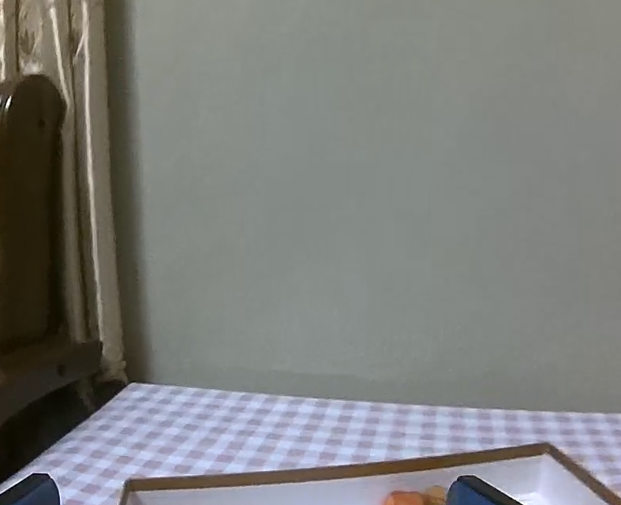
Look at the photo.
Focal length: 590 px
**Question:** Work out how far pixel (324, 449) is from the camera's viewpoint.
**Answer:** about 527 millimeters

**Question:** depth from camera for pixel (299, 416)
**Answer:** about 610 millimeters

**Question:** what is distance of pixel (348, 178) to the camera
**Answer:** about 679 millimeters

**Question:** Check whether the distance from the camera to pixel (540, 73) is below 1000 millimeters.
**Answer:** yes

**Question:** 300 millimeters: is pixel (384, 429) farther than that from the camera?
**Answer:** yes

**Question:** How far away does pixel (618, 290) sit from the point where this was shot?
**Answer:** about 616 millimeters

